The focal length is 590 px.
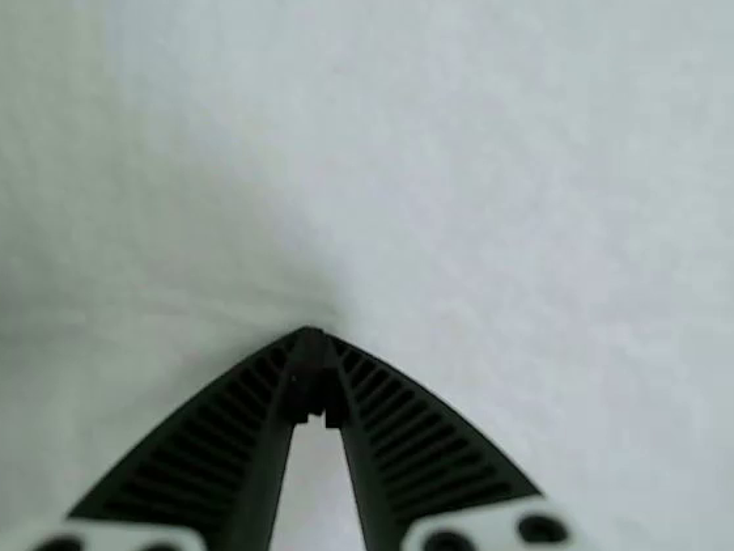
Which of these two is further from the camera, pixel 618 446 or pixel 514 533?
pixel 618 446

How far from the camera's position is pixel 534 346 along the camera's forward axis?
125mm

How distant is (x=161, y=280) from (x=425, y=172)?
2.26 inches

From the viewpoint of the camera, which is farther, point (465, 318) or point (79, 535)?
point (465, 318)

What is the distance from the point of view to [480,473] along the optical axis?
0.290ft

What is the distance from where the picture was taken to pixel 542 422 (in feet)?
0.42

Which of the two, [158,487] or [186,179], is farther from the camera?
[186,179]

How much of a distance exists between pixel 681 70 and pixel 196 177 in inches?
3.61

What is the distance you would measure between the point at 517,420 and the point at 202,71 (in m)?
0.10

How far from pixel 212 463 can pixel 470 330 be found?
5.8 centimetres

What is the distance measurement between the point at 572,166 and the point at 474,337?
0.126 ft

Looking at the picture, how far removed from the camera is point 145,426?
13.0 centimetres

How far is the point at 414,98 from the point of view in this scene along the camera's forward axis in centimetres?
10.9

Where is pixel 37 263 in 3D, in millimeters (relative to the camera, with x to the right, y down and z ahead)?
(-66, -2, 118)

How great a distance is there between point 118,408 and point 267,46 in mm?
81

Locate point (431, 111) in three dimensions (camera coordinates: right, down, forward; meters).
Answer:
(0.012, -0.030, 0.109)

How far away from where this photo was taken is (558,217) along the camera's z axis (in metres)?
0.12

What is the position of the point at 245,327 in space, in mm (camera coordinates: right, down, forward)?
(-25, 11, 121)

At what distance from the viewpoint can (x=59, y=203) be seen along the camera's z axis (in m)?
0.11

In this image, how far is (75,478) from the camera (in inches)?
5.21

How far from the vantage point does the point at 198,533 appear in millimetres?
79
